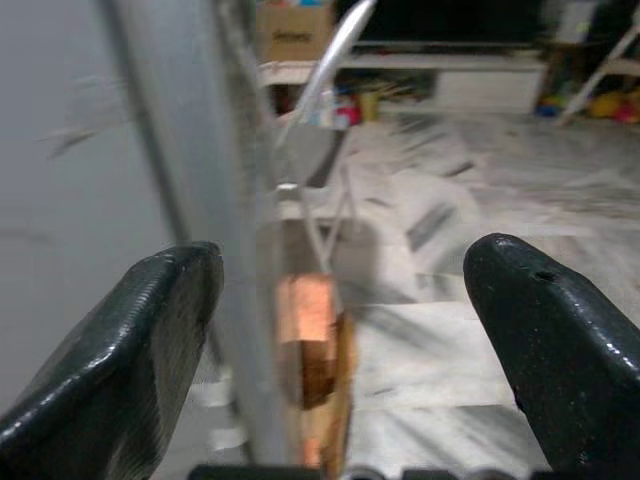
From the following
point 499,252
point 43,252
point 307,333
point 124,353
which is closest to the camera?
point 124,353

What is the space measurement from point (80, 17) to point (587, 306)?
199 millimetres

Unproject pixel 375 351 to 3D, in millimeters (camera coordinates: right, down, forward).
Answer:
(133, 286, 1034)

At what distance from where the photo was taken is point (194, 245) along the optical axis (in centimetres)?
9.4

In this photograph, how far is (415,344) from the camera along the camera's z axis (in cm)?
104.9

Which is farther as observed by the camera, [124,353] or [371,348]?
[371,348]

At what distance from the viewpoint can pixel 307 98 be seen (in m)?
0.790

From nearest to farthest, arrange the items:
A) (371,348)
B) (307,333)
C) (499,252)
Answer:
(499,252) → (307,333) → (371,348)

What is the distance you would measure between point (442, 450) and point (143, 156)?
2.844ft

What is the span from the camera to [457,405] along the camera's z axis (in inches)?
36.18

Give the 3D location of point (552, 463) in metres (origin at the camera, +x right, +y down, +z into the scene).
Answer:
(0.040, 0.039, 0.071)

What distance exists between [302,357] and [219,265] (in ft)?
2.615

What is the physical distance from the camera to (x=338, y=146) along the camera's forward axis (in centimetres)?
110.2

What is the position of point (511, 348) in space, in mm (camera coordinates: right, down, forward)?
(39, 23, 84)

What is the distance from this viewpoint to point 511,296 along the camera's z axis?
0.269 ft

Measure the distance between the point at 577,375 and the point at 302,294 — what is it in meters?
0.886

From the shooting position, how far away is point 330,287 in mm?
968

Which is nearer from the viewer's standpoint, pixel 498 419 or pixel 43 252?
pixel 43 252

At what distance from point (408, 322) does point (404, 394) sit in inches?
8.54

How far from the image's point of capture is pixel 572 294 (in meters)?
0.067

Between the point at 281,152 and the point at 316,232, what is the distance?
0.686 feet

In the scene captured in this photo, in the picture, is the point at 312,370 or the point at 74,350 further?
the point at 312,370

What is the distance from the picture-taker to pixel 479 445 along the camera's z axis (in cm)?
85.1
